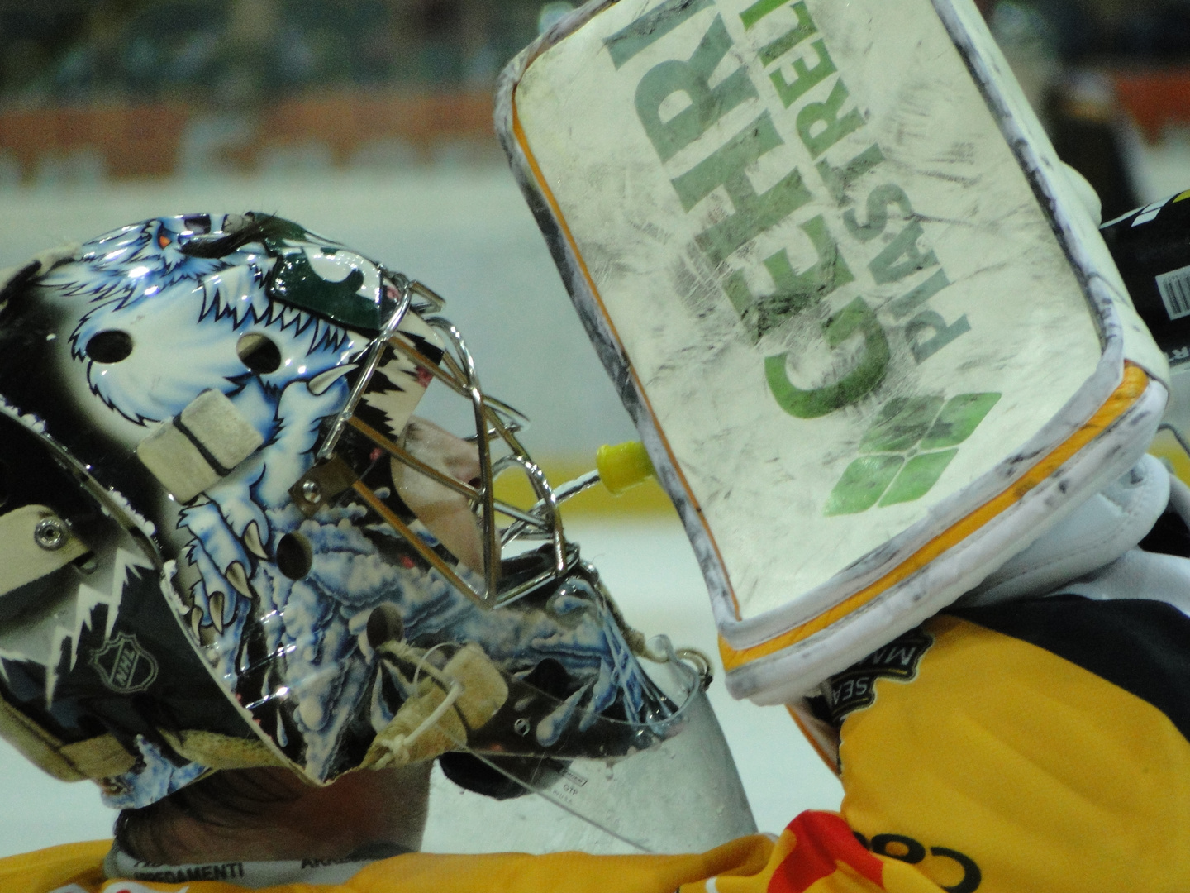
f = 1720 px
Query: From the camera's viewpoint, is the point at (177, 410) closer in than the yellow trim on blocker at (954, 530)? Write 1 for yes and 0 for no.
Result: 0
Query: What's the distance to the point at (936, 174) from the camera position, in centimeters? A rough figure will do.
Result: 70
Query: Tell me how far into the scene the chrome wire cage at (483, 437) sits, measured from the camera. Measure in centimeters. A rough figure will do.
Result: 79
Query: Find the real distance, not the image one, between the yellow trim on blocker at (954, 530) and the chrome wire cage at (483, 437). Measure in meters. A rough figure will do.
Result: 0.24
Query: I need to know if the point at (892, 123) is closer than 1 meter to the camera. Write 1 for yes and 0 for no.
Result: 1
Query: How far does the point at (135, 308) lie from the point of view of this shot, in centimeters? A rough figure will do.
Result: 76
